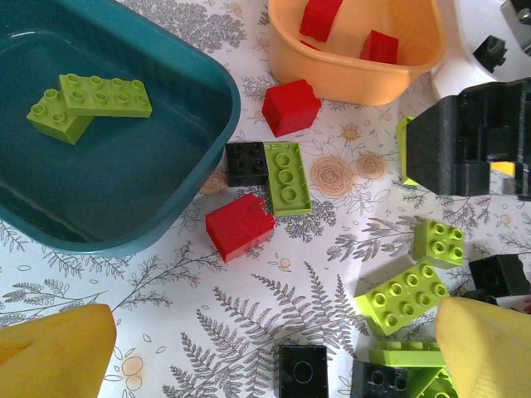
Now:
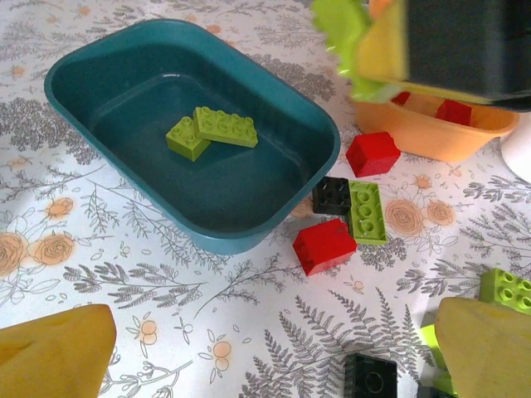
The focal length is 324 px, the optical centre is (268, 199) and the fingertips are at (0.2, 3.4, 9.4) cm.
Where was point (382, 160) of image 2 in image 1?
[301, 114]
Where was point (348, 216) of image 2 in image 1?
[267, 186]
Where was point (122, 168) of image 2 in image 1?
out of view
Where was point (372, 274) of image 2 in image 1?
[299, 248]
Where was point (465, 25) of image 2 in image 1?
out of view
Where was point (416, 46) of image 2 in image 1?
out of view
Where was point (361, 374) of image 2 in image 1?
[289, 366]
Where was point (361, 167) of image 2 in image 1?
[278, 125]
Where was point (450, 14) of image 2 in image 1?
out of view
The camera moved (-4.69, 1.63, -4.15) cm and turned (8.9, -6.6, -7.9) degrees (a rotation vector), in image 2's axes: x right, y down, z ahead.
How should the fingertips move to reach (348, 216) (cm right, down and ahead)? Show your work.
Same point in image 1: (267, 186)
Lens distortion: small
With the camera's turn undone = (267, 186) rotated by (-8.9, 6.6, 7.9) degrees = (303, 239)
Shift in x = 303 − 348 = -45 px
Pixels from centre = 303 − 268 = 35 px
Depth = (focal length × move right − pixels from centre × move ahead) / shift = (324 × (-4.69) − 35 × (-4.15)) / (-45) = (-1519.56 − (-145.25)) / (-45) = -1374.31 / (-45) = 30.5 cm
Right of the camera = (x − centre x) × depth / focal length = (348 − 268) × 30.5 / 324 = 7.5 cm
Down from the camera = (y − centre y) × depth / focal length = (216 − 199) × 30.5 / 324 = 1.6 cm
From the fingertips = (right, down, depth) − fingertips = (7.5, 1.6, 30.5) − (0.2, 3.4, 9.4) = (7.3, -1.8, 21.1) cm
Between the fingers? no
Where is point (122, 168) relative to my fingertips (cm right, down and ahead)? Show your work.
Same point in image 1: out of view, so can't triangulate
Estimated depth ≈ 23.3 cm
Right of the camera = (x − centre x) × depth / focal length = (122 − 268) × 23.3 / 324 = -10.5 cm
Down from the camera = (y − centre y) × depth / focal length = (168 − 199) × 23.3 / 324 = -2.2 cm
From the fingertips = (right, down, depth) − fingertips = (-10.5, -2.2, 23.3) − (0.2, 3.4, 9.4) = (-10.7, -5.6, 13.9) cm
Between the fingers? no
